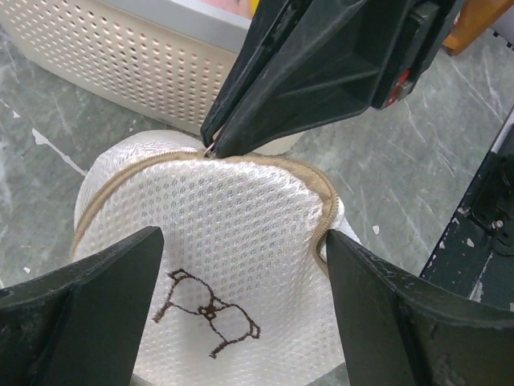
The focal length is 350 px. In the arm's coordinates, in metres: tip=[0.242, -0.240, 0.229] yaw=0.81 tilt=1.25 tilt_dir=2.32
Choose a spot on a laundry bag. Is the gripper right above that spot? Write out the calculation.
Laundry bag: pixel (245, 211)
Going straight down, the gripper lands at: (242, 237)
Error right in the image ≈ 0.000 m
Error up in the image ≈ 0.009 m
Image right, in the arm's axes = (cos(yaw), sin(yaw)) = (cos(0.81), sin(0.81)) = (0.689, 0.724)
Image up, in the arm's axes = (-sin(yaw), cos(yaw)) = (-0.724, 0.689)
Move = error right × image right + error up × image up = 0.000 × (0.689, 0.724) + 0.009 × (-0.724, 0.689) = (-0.007, 0.006) m
Goal = tip + move = (0.242, -0.240) + (-0.007, 0.006) = (0.235, -0.234) m
Distance to move = √((-0.007)² + 0.006²) = 0.009 m
Lined up (within 0.02 m)? 0.009 < 0.02, so yes
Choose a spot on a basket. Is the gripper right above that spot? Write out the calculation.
Basket: pixel (146, 51)
Going straight down, the gripper lands at: (242, 237)
Error right in the image ≈ -0.070 m
Error up in the image ≈ 0.168 m
Image right, in the arm's axes = (cos(yaw), sin(yaw)) = (cos(0.81), sin(0.81)) = (0.689, 0.724)
Image up, in the arm's axes = (-sin(yaw), cos(yaw)) = (-0.724, 0.689)
Move = error right × image right + error up × image up = -0.070 × (0.689, 0.724) + 0.168 × (-0.724, 0.689) = (-0.170, 0.065) m
Goal = tip + move = (0.242, -0.240) + (-0.170, 0.065) = (0.072, -0.175) m
Distance to move = √((-0.170)² + 0.065²) = 0.182 m
Lined up (within 0.02 m)? 0.182 ≥ 0.02, so no
